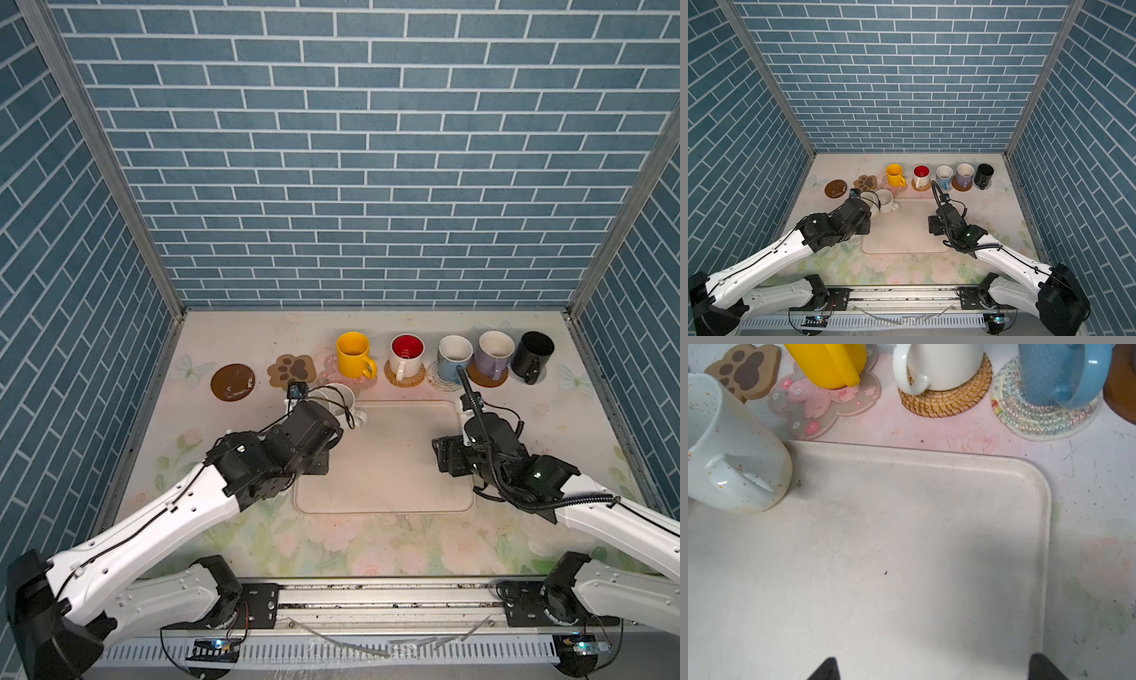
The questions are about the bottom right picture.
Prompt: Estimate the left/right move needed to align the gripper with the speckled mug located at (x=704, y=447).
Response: left by 16.8 cm

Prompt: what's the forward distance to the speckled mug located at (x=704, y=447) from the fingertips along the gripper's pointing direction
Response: 12.5 cm

